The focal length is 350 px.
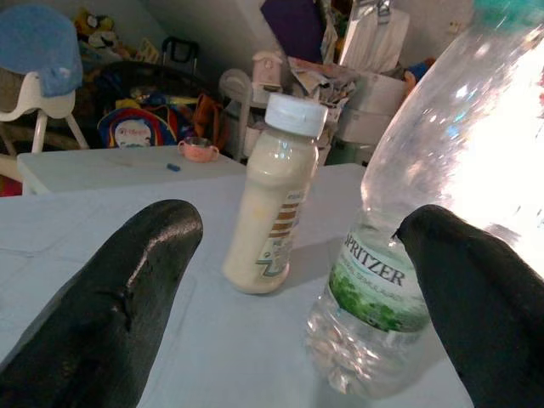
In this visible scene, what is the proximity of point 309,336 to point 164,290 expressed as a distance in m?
0.168

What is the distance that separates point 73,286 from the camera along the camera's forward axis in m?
0.062

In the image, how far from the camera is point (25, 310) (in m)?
0.185

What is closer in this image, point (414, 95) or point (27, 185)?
point (414, 95)

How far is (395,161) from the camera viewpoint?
14.3 cm

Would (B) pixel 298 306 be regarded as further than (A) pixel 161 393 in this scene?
Yes

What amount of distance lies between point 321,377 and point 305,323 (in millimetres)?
43

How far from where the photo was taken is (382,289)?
16.4 centimetres

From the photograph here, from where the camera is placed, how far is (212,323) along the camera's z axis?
21.2cm

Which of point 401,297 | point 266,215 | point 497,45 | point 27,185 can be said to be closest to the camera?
point 497,45

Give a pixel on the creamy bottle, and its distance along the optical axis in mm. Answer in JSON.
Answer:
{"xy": [277, 205], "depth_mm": 218}

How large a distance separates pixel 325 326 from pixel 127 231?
0.523 ft

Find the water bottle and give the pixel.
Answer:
[381, 276]

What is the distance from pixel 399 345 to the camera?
6.85 inches

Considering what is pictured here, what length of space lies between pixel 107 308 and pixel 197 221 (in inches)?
1.72

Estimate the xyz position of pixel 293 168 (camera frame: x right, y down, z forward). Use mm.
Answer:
(13, -19, 207)

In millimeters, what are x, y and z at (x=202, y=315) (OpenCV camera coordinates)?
(-43, 73, 216)

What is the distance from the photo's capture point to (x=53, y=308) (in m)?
0.060

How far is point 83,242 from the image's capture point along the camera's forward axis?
0.818 ft
